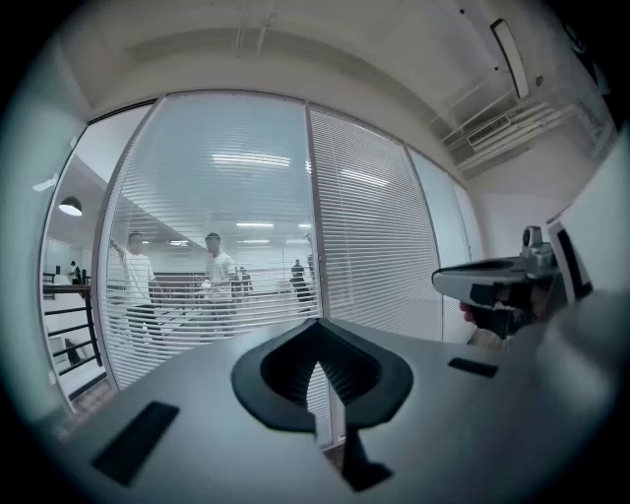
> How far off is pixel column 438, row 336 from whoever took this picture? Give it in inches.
36.4 in.
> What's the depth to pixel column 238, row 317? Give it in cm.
50.3 cm.
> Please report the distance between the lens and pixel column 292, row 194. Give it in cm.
67.4 cm.
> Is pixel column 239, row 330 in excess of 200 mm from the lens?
Yes.
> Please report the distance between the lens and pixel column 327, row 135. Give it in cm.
83.5 cm.
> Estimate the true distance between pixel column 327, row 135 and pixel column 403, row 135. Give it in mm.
1075 mm.
